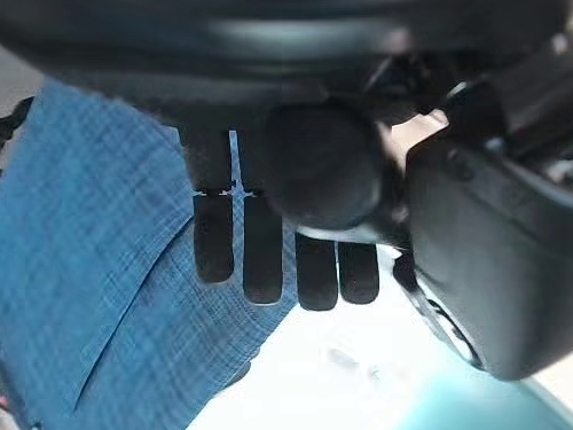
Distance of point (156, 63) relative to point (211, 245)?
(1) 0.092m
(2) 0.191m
1

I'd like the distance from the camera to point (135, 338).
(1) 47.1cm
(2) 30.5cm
2

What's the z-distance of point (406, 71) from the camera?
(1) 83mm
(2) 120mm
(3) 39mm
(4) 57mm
4

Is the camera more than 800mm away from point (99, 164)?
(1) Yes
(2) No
2

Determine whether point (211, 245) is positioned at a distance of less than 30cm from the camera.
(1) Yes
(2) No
1

